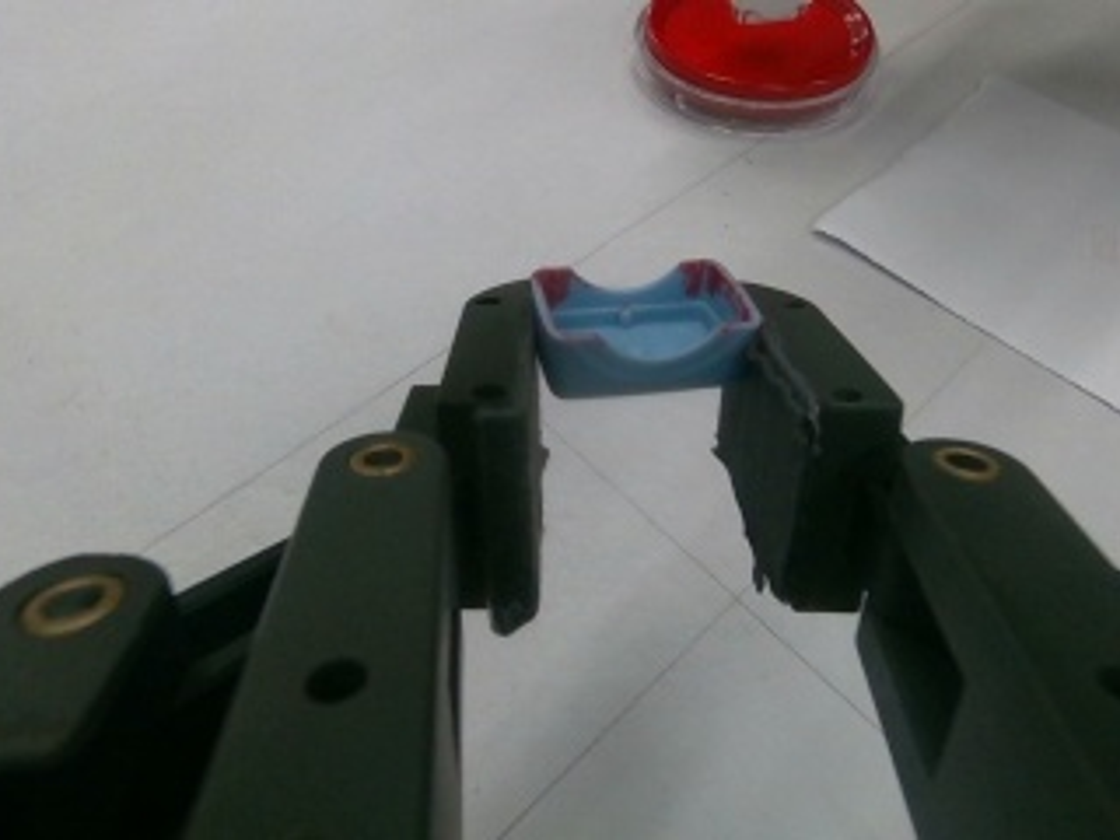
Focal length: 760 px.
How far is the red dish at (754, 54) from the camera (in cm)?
24.4
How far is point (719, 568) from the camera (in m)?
0.159
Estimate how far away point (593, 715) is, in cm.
14.2
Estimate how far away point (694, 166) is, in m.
0.232
